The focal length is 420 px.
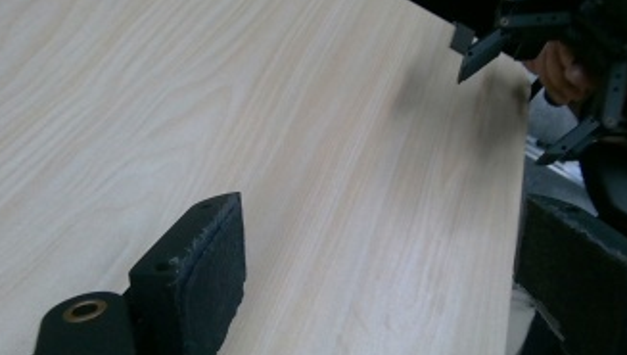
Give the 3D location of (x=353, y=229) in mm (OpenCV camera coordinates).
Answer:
(26, 34, 267)

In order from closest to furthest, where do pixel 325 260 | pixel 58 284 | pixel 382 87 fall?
1. pixel 58 284
2. pixel 325 260
3. pixel 382 87

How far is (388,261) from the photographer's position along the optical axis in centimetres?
26.1

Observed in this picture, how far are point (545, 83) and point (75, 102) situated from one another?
348mm

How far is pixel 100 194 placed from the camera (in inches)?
9.34

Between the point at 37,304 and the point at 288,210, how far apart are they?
5.30 inches

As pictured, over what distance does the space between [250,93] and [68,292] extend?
0.17m

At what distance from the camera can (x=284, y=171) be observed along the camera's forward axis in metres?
0.28

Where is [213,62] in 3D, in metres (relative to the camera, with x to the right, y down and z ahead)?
(-0.071, -0.083, 0.311)

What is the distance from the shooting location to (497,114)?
14.59 inches

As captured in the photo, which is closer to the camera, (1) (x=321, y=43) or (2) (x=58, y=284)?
(2) (x=58, y=284)

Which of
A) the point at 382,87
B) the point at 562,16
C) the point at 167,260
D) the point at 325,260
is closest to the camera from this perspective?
the point at 167,260

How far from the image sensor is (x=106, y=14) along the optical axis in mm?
307

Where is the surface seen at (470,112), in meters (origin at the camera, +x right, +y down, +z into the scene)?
(0.140, -0.058, 0.362)

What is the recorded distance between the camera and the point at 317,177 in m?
0.28

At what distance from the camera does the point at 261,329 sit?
22.0 cm

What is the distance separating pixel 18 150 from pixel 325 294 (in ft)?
0.61

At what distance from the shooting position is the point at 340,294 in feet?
0.79

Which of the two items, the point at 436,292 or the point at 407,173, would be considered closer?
the point at 436,292

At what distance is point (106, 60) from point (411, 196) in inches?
8.84

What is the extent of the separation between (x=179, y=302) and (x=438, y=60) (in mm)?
373

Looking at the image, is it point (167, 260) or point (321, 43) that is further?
point (321, 43)

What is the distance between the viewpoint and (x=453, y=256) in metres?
0.28
